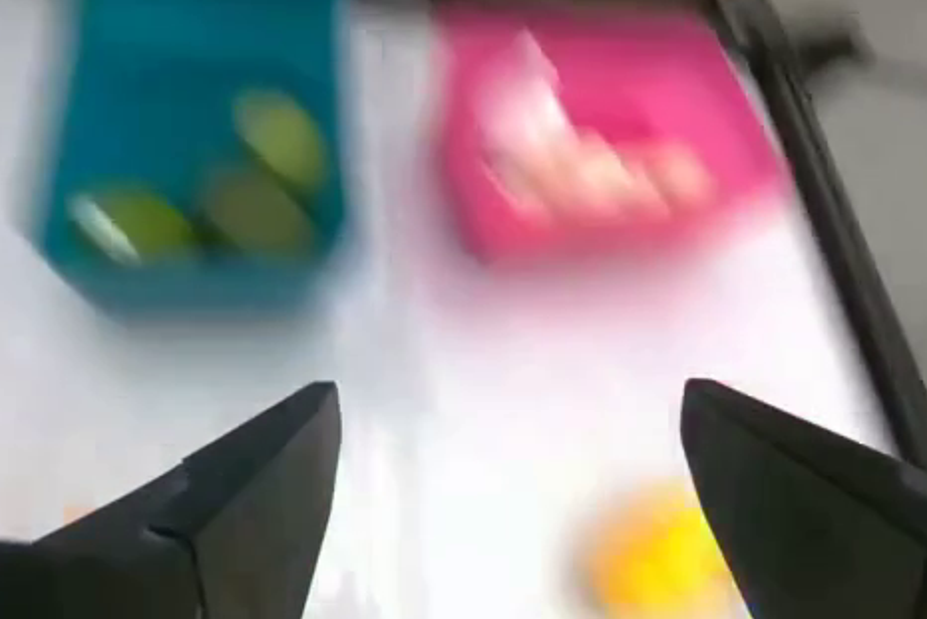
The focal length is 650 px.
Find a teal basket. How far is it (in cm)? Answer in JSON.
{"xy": [203, 20], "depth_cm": 35.0}
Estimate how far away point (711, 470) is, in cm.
9.1
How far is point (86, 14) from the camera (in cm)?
29.2
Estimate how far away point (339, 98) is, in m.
0.31
